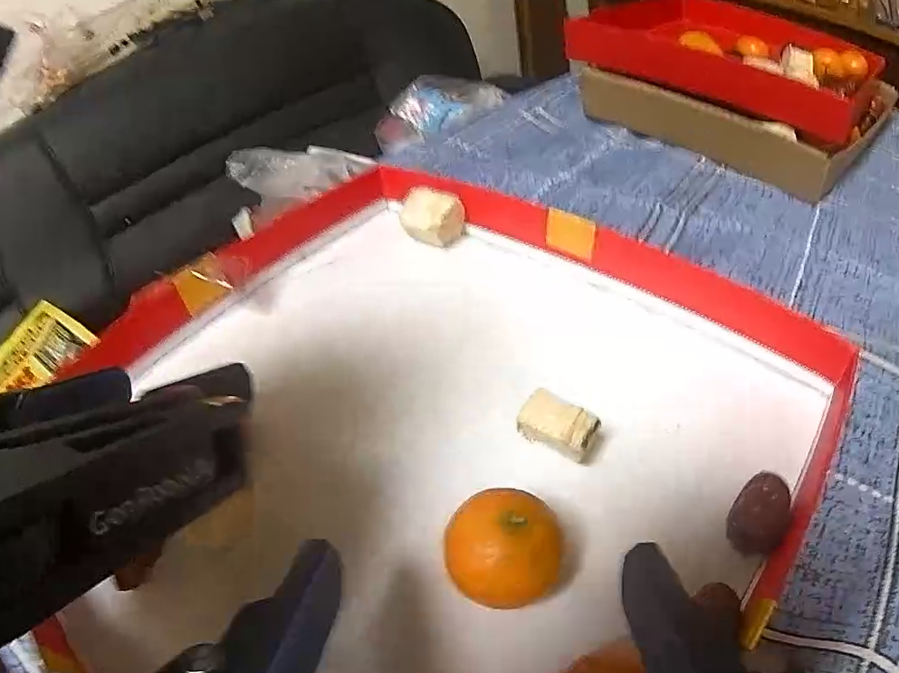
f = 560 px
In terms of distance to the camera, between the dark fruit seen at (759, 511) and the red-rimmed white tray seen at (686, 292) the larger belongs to the red-rimmed white tray.
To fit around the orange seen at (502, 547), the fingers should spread 32 millimetres.
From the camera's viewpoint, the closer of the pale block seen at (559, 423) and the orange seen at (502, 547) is the orange.
